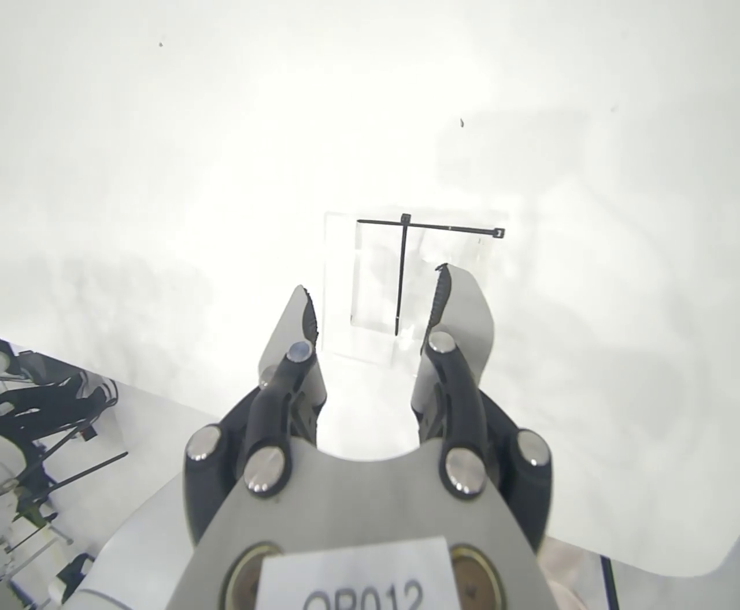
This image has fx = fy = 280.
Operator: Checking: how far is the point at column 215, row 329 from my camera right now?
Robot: 0.267 m
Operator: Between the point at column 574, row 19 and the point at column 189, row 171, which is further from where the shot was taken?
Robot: the point at column 189, row 171
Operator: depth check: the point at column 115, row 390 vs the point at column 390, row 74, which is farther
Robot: the point at column 115, row 390
